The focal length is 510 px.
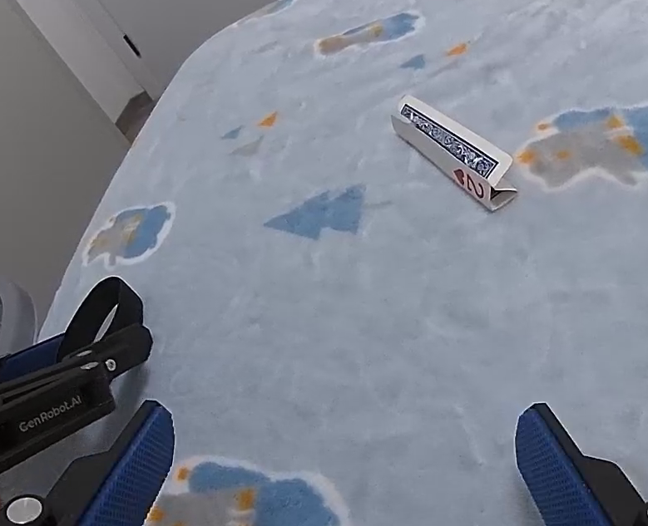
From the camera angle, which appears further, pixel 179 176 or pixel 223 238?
pixel 179 176

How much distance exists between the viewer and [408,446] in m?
0.152

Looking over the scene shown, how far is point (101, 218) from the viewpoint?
0.372 meters

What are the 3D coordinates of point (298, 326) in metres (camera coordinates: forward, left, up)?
(0.207, 0.011, -0.026)

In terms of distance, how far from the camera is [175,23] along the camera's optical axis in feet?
5.882

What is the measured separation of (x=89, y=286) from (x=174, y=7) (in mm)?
1797

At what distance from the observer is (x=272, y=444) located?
0.176 meters

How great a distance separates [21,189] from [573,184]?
2.863 feet

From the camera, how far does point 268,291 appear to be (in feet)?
0.750

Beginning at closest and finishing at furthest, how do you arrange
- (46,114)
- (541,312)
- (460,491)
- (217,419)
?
(460,491) → (541,312) → (217,419) → (46,114)

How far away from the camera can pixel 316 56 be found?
0.378m

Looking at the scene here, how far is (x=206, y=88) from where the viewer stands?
0.445m

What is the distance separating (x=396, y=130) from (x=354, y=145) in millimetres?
25

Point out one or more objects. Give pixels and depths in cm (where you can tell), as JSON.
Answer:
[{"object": "folded playing card", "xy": [452, 154], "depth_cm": 21.2}, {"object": "black band", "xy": [113, 307]}]

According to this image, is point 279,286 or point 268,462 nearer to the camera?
point 268,462

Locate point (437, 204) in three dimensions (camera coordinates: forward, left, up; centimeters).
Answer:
(21.5, -4.9, 2.5)

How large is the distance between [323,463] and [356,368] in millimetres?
37

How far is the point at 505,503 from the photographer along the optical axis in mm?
126
